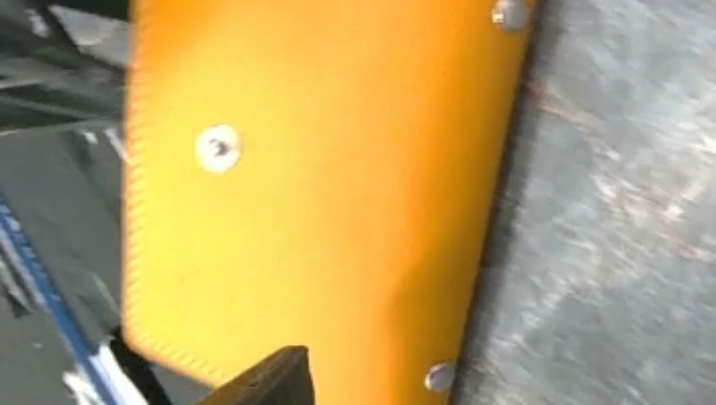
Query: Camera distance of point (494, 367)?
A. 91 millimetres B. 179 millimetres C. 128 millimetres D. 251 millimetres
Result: B
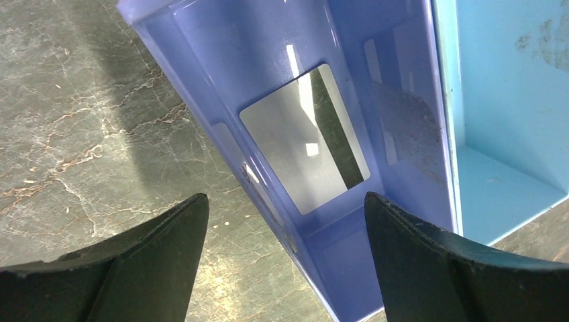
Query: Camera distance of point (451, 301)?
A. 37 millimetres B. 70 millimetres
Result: B
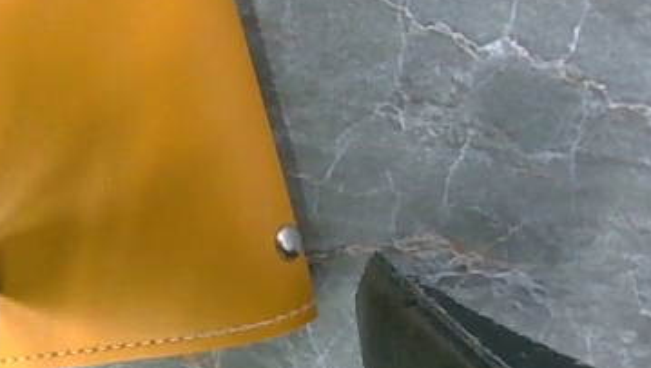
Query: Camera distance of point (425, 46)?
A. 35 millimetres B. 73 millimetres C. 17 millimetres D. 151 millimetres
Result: D
